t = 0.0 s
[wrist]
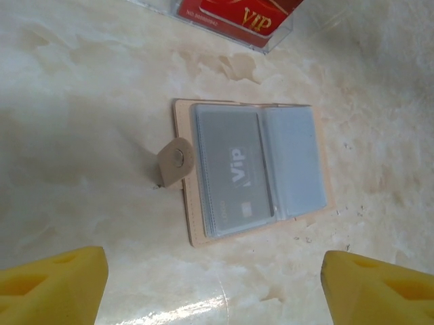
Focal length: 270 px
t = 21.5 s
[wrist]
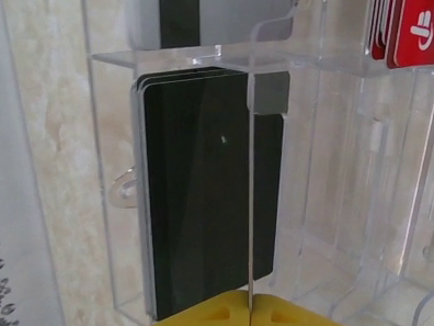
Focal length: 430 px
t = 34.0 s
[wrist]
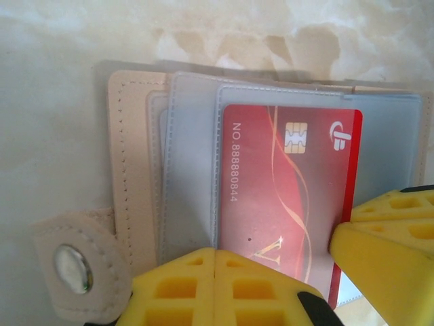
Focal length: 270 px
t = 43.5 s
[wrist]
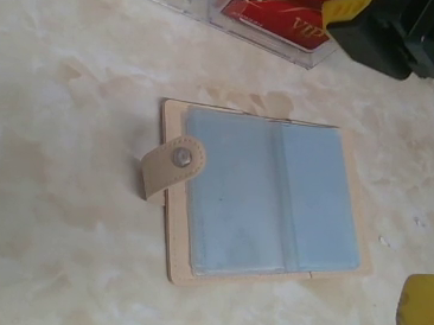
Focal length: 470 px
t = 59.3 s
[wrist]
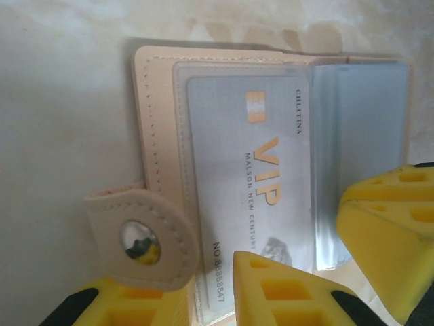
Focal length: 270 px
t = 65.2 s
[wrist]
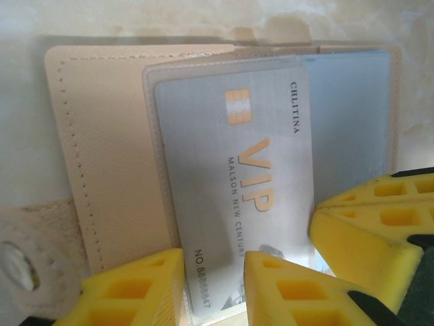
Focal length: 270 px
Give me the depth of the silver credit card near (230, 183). 9 cm.
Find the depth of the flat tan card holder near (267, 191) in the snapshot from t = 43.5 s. 29 cm.
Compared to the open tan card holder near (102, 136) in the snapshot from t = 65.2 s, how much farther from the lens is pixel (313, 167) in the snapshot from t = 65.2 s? 3 cm.
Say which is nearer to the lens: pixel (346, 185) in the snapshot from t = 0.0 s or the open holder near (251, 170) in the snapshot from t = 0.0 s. The open holder near (251, 170) in the snapshot from t = 0.0 s.
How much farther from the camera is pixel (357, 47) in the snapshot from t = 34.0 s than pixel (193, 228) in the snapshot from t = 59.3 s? 3 cm.
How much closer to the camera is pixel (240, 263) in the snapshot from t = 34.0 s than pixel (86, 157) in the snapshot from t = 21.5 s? 28 cm.
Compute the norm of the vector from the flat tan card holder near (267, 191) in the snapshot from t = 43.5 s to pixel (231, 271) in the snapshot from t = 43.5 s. 6 cm.
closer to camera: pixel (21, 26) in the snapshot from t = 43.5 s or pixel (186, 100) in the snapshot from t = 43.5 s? Pixel (21, 26) in the snapshot from t = 43.5 s.
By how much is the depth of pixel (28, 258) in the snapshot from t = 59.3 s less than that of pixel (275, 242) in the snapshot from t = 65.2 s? 3 cm.
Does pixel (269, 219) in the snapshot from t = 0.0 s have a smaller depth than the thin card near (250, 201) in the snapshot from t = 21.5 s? No.
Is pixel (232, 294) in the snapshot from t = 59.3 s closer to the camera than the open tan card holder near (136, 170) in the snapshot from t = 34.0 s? No.
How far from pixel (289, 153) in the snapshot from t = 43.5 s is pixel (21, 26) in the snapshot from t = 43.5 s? 18 cm.
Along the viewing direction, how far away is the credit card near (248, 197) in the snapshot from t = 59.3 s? 10 cm.
